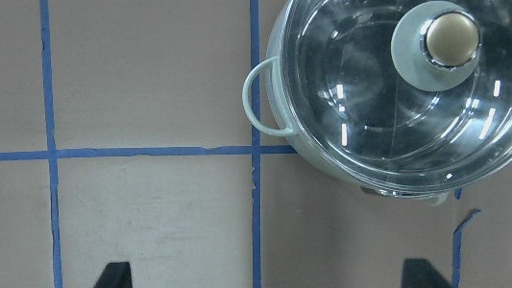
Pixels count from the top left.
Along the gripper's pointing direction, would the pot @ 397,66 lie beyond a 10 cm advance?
Yes
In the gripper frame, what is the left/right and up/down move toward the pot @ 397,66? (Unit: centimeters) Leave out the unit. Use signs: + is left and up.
-11.2, 7.3
